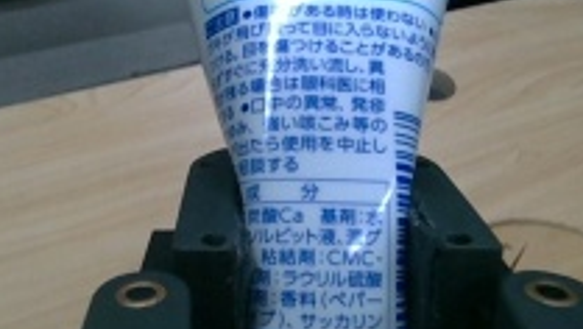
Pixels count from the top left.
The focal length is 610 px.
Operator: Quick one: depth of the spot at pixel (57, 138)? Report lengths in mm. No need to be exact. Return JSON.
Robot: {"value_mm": 385}
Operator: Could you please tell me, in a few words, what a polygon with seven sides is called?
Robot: It's called a heptagon.
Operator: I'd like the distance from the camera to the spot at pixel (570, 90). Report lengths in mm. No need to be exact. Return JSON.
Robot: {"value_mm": 484}
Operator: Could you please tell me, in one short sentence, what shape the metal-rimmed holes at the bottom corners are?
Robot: The metal-rimmed holes are round.
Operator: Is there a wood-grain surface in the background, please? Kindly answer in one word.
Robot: Yes
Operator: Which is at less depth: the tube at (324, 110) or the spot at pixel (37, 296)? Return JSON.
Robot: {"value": "tube at (324, 110)"}
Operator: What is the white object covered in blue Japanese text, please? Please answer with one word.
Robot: Tube
